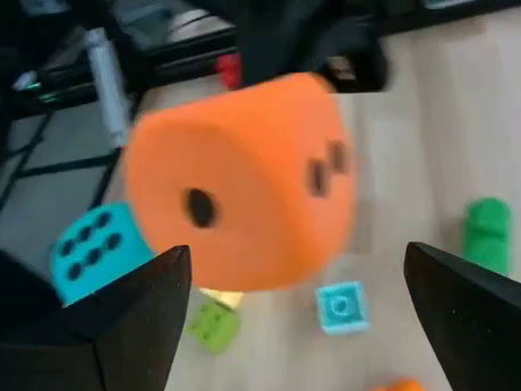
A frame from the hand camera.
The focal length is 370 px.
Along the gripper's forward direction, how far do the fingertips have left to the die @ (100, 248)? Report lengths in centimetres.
17.2

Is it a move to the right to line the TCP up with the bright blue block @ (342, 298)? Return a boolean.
True

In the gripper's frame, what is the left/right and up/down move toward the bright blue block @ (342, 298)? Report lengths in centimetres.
4.2 to the right, 10.7 down

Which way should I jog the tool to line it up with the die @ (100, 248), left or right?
left

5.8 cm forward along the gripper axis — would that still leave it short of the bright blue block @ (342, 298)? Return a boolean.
True

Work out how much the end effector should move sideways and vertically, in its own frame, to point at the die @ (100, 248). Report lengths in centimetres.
15.0 to the left, 8.5 down

